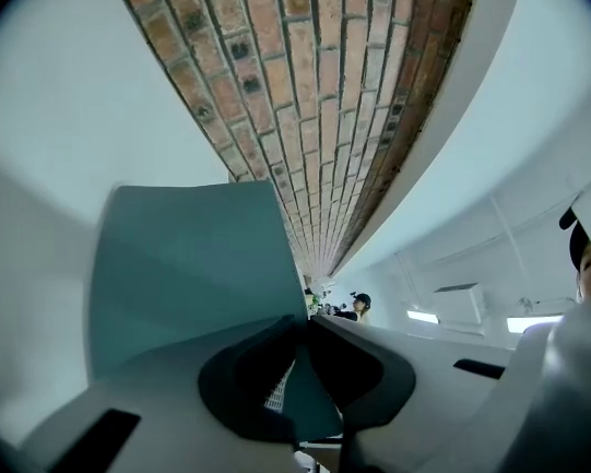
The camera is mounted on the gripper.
Estimate how far from the lens the point at <209, 115> is. Use mm.
Answer:
309 mm
Is it the point at <287, 184> or the point at <324, 149> that's farther from the camera?
Answer:
The point at <287, 184>
How far is the point at <373, 101> from me, looking through this camera? Use mm.
Answer:
365 mm
I'm trying to figure out if the point at <425, 127> or the point at <351, 208> is closer to the camera. Which?
Answer:
The point at <425, 127>
the point at <359, 119> further than 230 mm from cam
Return a boolean.
Answer:
True
Say how far the point at <351, 208> is from the point at <359, 119>. Use mm.
Answer:
610 mm
What is the Euclidean distance between the point at <209, 115> and the point at <425, 127>? Use mm.
Answer:
677 mm
Work out how far the point at <287, 184> is from the point at <373, 101>. Use mm.
Answer:
403 mm
